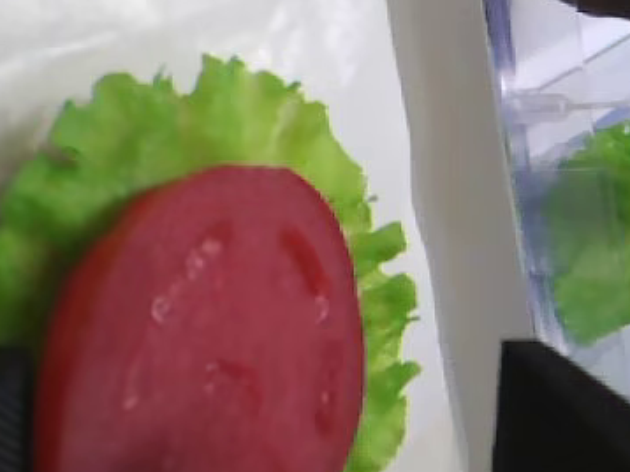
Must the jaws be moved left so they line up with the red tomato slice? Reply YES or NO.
YES

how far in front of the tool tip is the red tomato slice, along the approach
2.1 cm.

